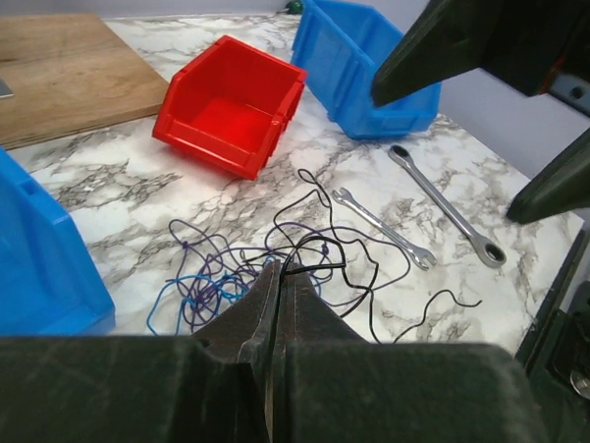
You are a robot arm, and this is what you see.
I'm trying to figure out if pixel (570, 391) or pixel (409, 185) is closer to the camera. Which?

pixel (570, 391)

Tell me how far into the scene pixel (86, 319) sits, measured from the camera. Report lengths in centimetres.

23.8 centimetres

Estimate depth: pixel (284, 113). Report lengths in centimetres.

42.1 centimetres

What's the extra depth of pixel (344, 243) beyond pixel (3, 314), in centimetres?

15.7 centimetres

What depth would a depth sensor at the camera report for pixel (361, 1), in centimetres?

81.1 centimetres

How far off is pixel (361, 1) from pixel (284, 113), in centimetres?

54.5 centimetres

